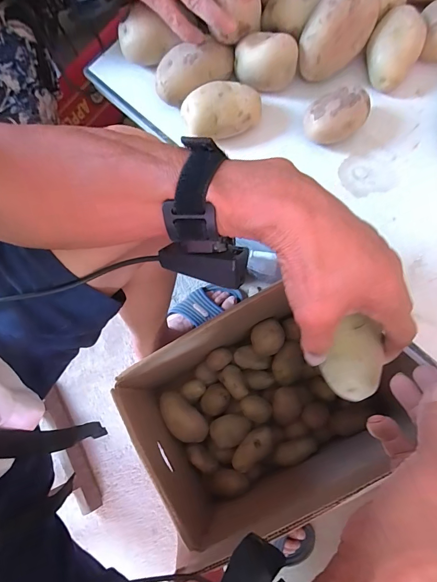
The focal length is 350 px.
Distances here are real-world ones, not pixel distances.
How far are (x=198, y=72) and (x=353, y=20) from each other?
0.154 meters

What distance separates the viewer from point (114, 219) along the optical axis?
0.837 ft

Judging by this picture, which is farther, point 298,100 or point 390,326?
point 298,100

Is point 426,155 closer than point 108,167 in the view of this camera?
No

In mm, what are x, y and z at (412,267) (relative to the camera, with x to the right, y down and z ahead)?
(189, -18, 354)

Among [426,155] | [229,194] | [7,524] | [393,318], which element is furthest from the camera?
[426,155]

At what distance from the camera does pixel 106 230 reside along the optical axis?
261mm

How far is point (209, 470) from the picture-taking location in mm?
608

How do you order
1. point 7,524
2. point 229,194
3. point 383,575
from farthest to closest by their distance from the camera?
point 7,524 → point 229,194 → point 383,575

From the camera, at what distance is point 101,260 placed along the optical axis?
325 mm

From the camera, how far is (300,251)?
0.232 m

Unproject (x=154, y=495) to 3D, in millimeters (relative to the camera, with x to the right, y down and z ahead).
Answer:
(-136, 438, 670)

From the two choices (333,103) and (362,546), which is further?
(333,103)

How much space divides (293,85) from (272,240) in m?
0.271

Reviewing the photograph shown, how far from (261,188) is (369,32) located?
0.280m

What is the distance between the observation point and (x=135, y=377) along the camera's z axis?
52.7 cm

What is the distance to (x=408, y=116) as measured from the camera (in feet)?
1.333

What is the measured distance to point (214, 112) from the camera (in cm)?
39.1

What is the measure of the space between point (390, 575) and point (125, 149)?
0.289m

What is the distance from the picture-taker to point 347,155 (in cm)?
39.9

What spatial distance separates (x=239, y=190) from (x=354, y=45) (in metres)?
0.271

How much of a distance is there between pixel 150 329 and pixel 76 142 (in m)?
0.345

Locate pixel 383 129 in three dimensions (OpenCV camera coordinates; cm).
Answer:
(17.4, -16.3, 40.6)
